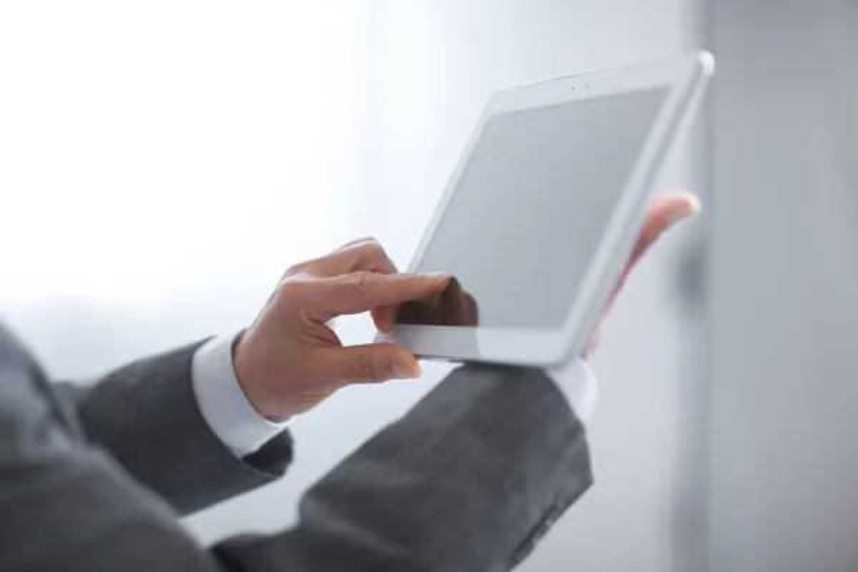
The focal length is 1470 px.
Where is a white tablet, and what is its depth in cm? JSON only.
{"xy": [548, 213], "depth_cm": 85.0}
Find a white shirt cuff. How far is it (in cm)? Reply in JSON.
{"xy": [228, 401], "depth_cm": 94.0}
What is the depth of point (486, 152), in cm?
94.7
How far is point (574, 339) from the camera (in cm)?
77.1
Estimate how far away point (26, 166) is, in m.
1.237
